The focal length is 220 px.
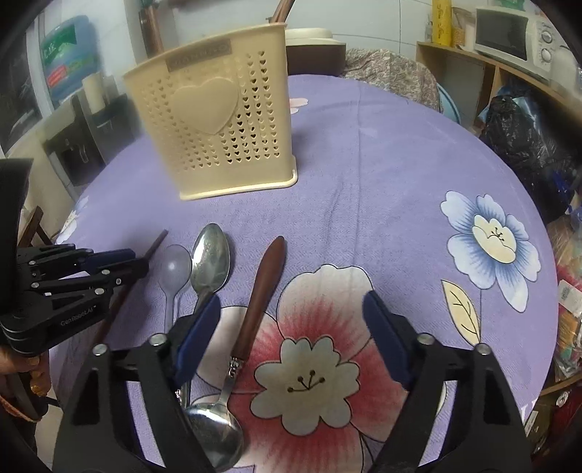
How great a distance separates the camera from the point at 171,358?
2.48 inches

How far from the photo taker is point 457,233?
0.544ft

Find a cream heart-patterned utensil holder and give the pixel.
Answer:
[218,134]

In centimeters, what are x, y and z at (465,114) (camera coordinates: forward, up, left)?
(72.5, 59.2, -85.5)

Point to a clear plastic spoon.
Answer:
(176, 269)

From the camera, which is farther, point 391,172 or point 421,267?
point 391,172

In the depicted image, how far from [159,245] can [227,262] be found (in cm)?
8.7

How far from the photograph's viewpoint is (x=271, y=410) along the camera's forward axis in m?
0.101

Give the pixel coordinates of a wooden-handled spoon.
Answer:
[262,291]

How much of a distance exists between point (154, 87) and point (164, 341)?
0.181 meters

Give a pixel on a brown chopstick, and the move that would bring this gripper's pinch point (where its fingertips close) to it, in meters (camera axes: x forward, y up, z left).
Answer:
(156, 243), offset (0.061, 0.028, 0.133)

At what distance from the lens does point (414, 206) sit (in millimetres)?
191

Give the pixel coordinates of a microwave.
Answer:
(509, 32)

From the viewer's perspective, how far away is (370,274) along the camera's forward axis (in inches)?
6.01

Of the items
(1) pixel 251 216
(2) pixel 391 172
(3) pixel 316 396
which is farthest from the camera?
(2) pixel 391 172

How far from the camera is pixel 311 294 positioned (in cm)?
14.8

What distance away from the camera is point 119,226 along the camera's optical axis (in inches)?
8.43

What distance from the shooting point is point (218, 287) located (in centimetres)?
15.3

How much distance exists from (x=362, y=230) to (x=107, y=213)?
32.3cm

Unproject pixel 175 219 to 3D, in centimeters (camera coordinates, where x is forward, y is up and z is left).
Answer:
(20.9, 1.6, 12.0)

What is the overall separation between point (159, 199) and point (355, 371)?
0.263 metres

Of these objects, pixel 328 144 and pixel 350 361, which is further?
pixel 328 144

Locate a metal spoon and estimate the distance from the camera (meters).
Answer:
(211, 262), 0.153 meters
